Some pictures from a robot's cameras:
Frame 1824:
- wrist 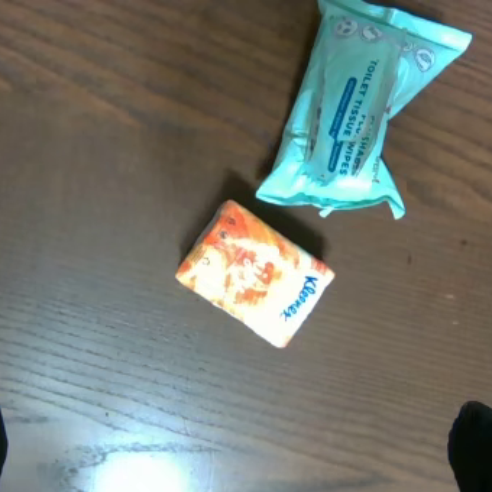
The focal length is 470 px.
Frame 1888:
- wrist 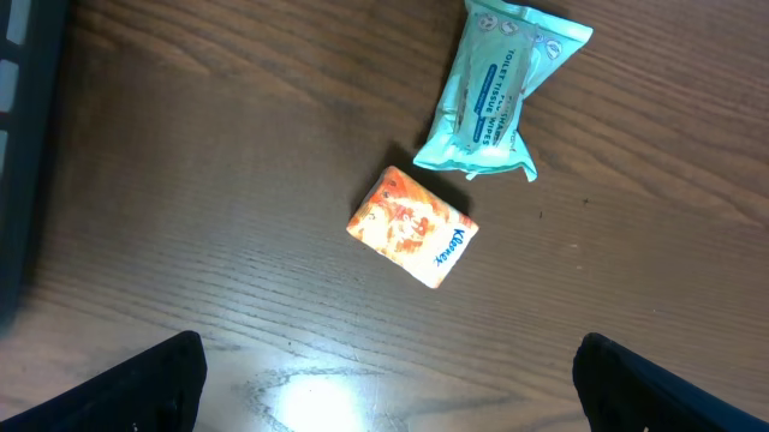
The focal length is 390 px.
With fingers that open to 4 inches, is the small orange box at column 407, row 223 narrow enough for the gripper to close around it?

Yes.

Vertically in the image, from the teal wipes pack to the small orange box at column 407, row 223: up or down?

Down.

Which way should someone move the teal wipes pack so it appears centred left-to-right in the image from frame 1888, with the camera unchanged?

Left.

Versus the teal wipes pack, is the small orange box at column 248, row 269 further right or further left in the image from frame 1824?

Left.

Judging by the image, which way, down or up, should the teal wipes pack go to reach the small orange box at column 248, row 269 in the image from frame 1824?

Down.

